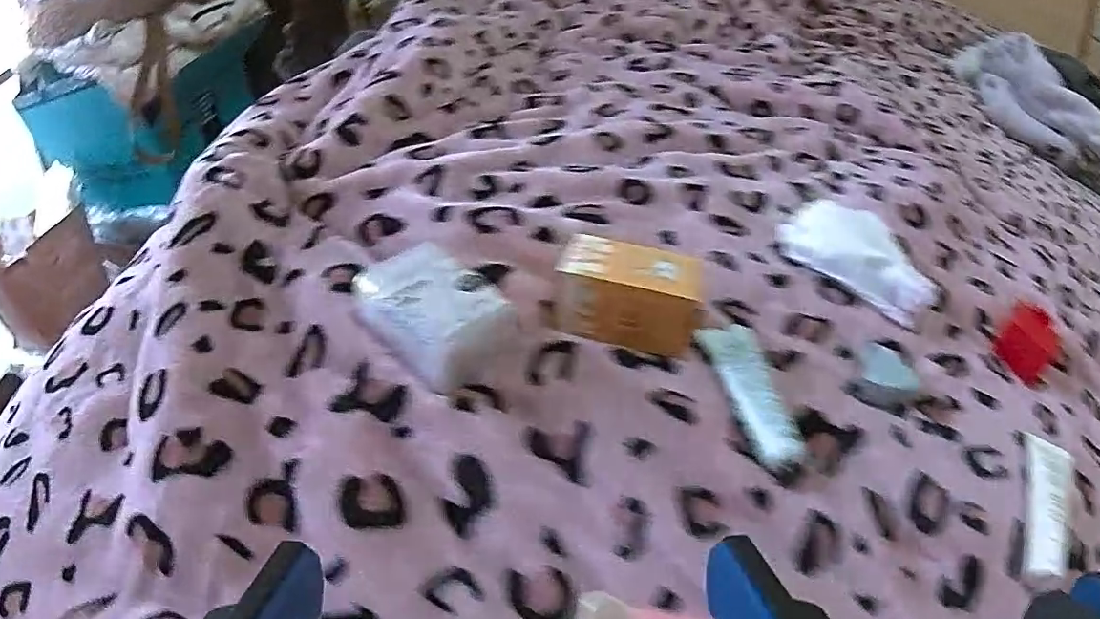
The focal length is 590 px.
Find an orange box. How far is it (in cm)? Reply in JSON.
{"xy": [628, 293], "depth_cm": 32.4}
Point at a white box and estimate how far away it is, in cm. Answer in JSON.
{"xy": [437, 312], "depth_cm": 31.0}
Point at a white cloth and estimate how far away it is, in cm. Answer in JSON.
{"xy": [857, 250], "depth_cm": 36.7}
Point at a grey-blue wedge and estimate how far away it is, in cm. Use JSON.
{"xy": [891, 374], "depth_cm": 32.2}
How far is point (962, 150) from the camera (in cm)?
60.1
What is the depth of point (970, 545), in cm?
26.0
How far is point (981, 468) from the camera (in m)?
0.29
